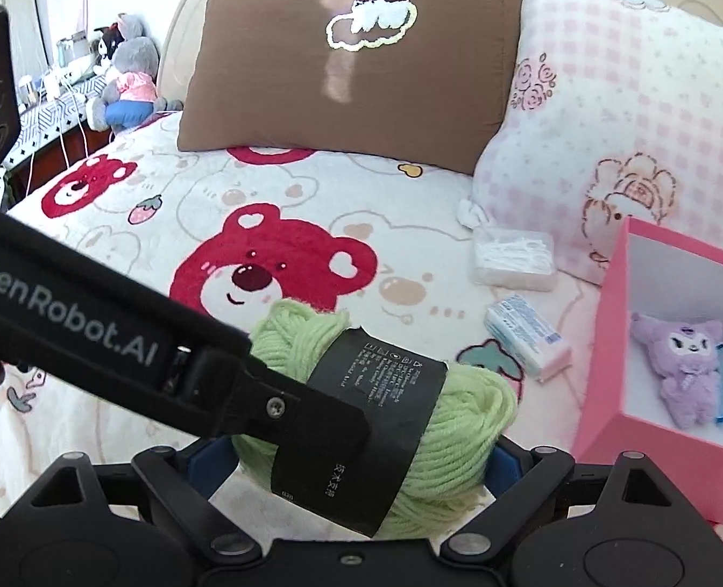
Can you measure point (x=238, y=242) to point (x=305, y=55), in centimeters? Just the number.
31.8
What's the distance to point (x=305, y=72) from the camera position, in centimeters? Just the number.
55.0
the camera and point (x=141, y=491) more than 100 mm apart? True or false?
false
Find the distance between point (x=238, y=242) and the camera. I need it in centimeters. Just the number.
48.9
